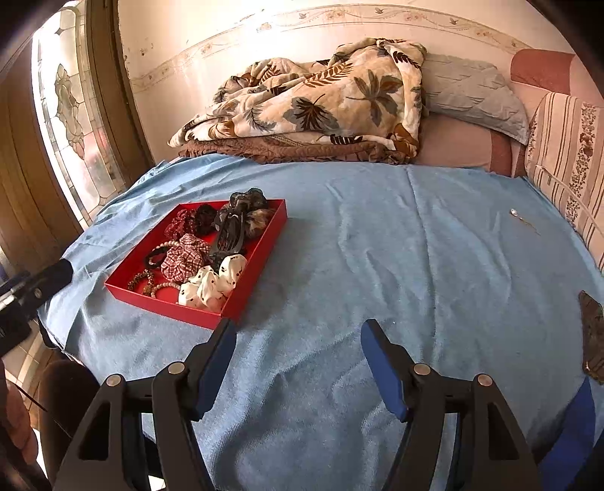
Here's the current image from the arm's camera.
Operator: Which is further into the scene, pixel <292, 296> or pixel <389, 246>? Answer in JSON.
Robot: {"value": "pixel <389, 246>"}
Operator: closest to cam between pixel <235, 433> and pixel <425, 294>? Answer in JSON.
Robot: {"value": "pixel <235, 433>"}
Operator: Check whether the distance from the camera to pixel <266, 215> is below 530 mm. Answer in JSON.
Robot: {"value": true}
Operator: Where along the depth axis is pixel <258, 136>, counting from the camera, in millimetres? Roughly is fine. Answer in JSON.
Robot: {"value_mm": 623}
